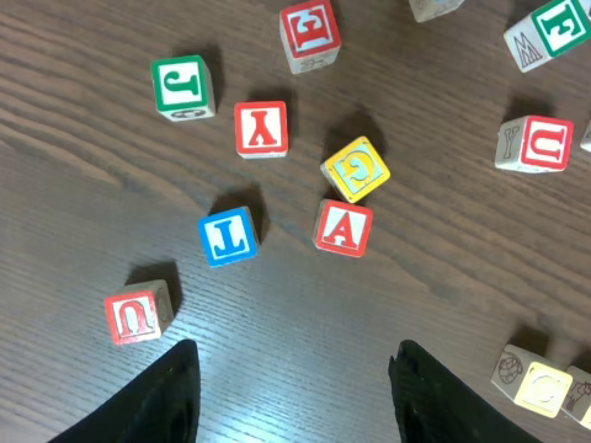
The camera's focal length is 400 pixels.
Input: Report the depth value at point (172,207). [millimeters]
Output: 267
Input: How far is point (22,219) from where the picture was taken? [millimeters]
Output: 264
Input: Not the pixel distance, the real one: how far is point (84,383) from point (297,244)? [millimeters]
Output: 176
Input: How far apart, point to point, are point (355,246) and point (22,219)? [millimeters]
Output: 220
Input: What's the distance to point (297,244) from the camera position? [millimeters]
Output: 271
